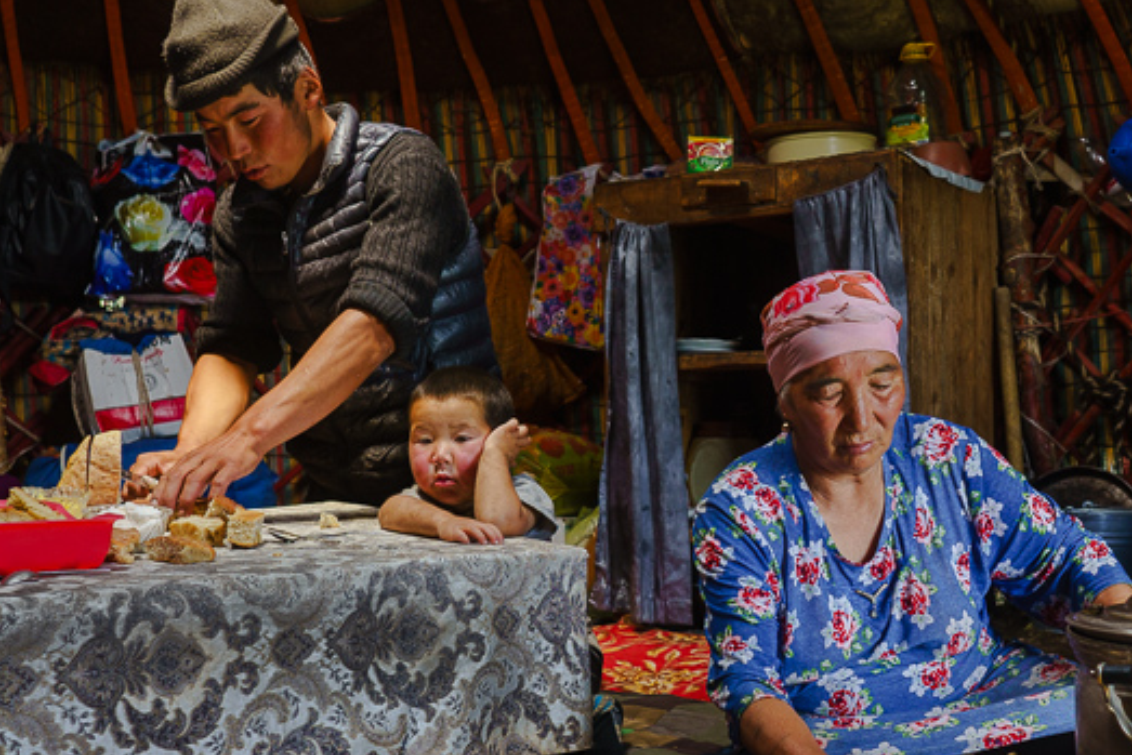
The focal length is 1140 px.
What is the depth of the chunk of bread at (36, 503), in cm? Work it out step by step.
Endpoints: (9, 504), (74, 517)
True size ≈ 7.6 cm
Apparent size = √((74 − 9)² + (517 − 504)²) = 66 px
Distance from the camera = focal length × true size / apparent size = 1140 × 7.6 / 66 = 131.3 cm
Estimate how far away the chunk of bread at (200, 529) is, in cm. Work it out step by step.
Endpoints: (167, 527), (226, 533)
True size ≈ 7.1 cm
Apparent size = √((226 − 167)² + (533 − 527)²) = 59 px
Distance from the camera = focal length × true size / apparent size = 1140 × 7.1 / 59 = 137.2 cm
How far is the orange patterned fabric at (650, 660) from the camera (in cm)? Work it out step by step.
Endpoints: (597, 640), (709, 652)
True size ≈ 30.3 cm
Apparent size = √((709 − 597)² + (652 − 640)²) = 113 px
Distance from the camera = focal length × true size / apparent size = 1140 × 30.3 / 113 = 305.7 cm
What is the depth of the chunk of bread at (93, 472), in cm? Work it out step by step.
Endpoints: (96, 434), (96, 505)
True size ≈ 10.9 cm
Apparent size = 505 − 434 = 71 px
Distance from the camera = focal length × true size / apparent size = 1140 × 10.9 / 71 = 175.0 cm
